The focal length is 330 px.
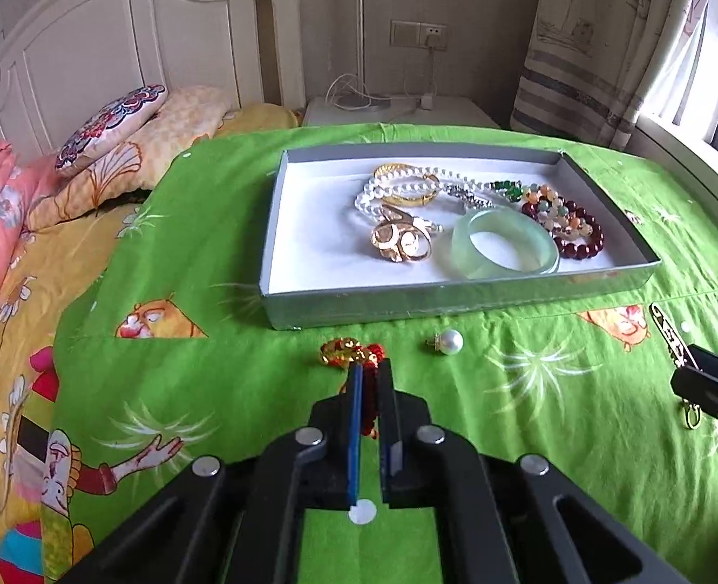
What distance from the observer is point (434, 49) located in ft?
2.598

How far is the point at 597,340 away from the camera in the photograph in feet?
0.573

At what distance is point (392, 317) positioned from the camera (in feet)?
0.606

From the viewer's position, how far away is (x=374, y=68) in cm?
83.8

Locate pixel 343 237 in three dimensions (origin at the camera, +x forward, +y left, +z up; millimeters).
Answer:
(233, 11, 38)

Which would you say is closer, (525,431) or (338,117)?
(525,431)

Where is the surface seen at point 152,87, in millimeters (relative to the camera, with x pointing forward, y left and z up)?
(650, 571, 555)

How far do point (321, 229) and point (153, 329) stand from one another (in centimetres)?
13.8

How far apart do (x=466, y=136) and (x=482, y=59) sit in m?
0.750

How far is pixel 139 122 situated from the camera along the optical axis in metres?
0.600

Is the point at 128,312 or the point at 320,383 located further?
the point at 128,312

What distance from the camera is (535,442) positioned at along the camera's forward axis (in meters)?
0.139

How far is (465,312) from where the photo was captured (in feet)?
0.619

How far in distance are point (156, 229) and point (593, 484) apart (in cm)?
36.5

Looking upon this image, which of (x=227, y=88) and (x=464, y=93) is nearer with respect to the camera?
(x=227, y=88)

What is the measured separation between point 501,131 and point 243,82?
2.629 feet

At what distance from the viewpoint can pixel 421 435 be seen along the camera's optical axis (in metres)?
0.080
